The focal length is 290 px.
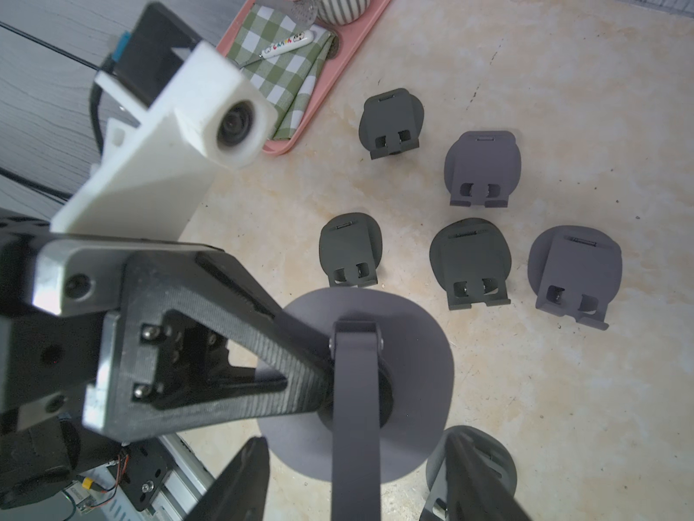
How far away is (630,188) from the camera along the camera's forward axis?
0.285 meters

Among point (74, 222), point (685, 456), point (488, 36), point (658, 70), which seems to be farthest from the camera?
point (488, 36)

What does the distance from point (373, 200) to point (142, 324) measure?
11.70 inches

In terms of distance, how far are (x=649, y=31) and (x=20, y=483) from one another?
778 millimetres

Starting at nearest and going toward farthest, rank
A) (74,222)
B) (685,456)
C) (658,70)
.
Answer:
(74,222)
(685,456)
(658,70)

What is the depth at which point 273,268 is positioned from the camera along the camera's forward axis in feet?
1.286

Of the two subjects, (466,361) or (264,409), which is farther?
(466,361)

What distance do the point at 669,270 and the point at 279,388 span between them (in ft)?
1.194

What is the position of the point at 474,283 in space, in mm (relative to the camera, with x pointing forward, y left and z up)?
(296, -133, -23)

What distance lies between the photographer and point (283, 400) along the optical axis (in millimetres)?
108

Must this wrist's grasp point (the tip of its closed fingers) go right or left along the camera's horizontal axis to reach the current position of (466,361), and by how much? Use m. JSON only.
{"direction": "right", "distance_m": 0.122}

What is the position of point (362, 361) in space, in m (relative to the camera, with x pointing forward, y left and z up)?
(0.100, -0.006, -0.033)

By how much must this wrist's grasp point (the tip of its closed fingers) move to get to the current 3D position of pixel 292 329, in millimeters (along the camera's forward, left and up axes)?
(22, 26, 30)

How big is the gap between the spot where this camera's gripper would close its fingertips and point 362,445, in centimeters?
0.6

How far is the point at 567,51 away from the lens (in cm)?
33.2

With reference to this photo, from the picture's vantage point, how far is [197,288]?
10.5cm

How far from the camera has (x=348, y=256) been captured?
0.347 metres

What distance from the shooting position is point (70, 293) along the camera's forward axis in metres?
0.093

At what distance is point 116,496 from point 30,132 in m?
0.560

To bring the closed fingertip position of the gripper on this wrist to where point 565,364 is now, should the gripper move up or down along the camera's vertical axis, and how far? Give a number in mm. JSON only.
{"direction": "down", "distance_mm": 39}

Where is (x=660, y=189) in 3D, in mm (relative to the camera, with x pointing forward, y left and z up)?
(277, -308, 65)

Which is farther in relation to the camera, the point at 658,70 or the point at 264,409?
the point at 658,70

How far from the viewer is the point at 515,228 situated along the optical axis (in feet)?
1.020

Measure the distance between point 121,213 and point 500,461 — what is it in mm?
339

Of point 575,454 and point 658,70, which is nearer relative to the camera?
point 575,454

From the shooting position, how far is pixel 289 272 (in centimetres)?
38.4

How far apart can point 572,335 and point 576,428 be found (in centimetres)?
7.9
